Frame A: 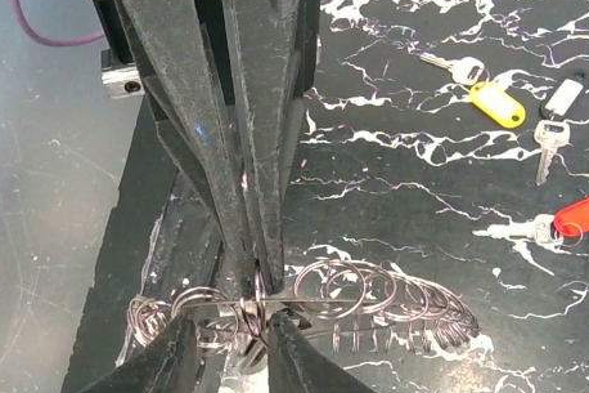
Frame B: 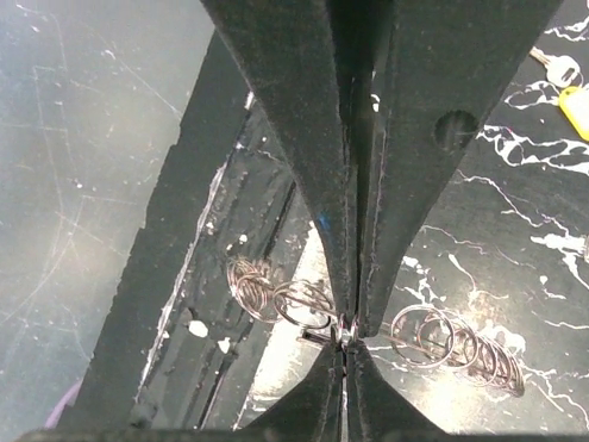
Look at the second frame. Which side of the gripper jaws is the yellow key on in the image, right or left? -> Right.
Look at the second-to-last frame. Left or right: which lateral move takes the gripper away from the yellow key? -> Left.
